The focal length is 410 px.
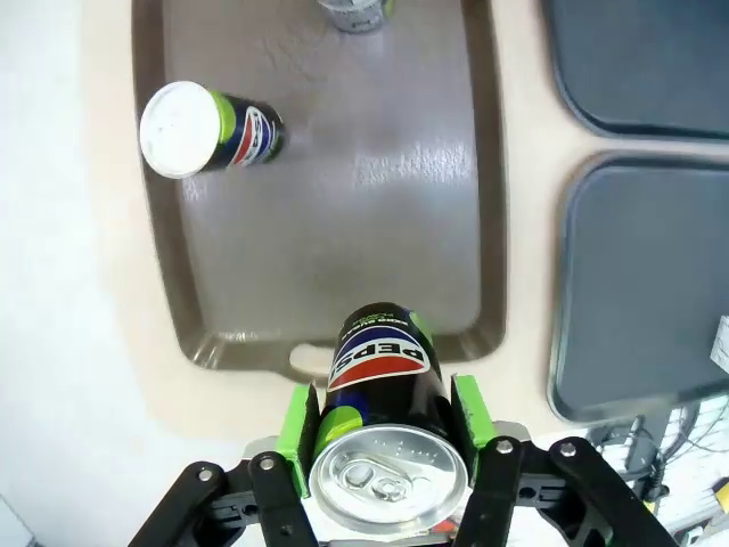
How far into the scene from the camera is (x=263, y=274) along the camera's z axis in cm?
34.8

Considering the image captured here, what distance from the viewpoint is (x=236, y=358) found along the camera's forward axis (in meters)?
0.36

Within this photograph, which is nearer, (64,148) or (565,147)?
(565,147)

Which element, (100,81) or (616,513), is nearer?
(616,513)

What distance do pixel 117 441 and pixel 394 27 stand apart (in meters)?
0.57

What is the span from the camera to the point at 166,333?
1.249ft

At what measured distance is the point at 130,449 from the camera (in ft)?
1.51

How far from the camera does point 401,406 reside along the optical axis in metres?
0.12

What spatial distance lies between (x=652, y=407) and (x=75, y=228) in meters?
0.65

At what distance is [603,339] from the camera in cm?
34.0

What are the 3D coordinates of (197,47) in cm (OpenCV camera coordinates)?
(-14.0, -19.4, 29.0)

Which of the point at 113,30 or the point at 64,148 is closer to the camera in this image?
the point at 113,30

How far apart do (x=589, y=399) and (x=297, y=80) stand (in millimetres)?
398

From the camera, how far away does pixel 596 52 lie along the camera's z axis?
26.2cm

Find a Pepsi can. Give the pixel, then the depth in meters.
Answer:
[378, 364], 0.140 meters

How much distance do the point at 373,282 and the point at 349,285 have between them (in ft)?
0.07

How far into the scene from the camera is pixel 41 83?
0.31 metres

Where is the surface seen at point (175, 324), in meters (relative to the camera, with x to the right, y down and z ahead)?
(-0.171, 0.041, 0.349)
